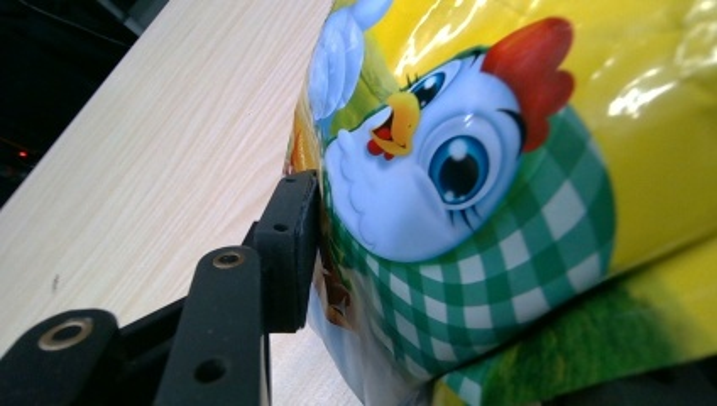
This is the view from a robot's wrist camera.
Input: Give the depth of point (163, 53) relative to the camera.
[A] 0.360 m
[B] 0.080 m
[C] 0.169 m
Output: [A] 0.360 m
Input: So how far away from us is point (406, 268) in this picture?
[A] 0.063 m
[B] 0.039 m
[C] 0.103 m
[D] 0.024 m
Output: [A] 0.063 m
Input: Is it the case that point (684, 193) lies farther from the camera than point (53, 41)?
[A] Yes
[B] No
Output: [B] No
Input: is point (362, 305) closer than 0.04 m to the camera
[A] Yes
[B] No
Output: [B] No
